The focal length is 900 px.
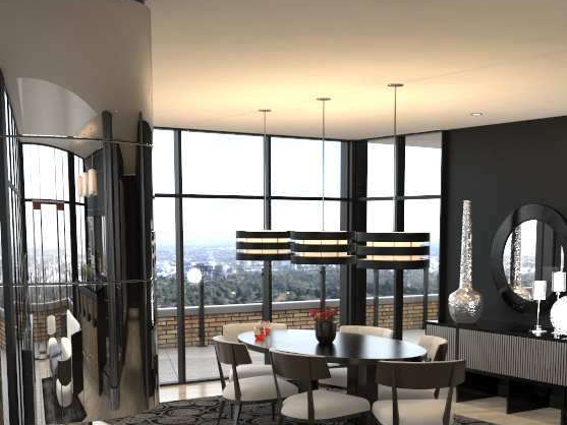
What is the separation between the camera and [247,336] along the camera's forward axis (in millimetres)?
7779

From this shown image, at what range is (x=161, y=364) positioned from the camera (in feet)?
31.6

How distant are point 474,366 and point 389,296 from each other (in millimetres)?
2148

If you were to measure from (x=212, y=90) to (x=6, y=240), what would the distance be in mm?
3557

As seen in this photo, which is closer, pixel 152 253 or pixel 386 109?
pixel 152 253

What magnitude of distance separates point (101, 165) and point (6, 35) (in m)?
0.60

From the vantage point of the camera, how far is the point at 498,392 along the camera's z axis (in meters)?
8.89

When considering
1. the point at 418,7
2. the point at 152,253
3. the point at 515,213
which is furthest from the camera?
the point at 515,213

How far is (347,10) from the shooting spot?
4434mm

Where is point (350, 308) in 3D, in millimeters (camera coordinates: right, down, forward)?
(812, 1158, 10822)

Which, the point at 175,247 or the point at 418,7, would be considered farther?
the point at 175,247

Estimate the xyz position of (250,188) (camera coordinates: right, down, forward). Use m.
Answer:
(-0.36, -0.26, 10.24)

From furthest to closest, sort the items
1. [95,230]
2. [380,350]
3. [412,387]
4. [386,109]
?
[386,109] → [380,350] → [412,387] → [95,230]

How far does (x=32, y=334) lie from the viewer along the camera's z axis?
3.72 metres

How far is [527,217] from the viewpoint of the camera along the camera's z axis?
28.4ft

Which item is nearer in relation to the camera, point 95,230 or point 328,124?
point 95,230

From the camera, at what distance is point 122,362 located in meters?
3.89

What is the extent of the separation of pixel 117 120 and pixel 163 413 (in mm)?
4765

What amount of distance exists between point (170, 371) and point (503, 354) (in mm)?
3638

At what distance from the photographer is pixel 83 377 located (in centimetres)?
378

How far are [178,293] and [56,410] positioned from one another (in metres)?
6.02

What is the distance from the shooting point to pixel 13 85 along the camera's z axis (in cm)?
372

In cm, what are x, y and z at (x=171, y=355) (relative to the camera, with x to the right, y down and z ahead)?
(-122, 154, 969)
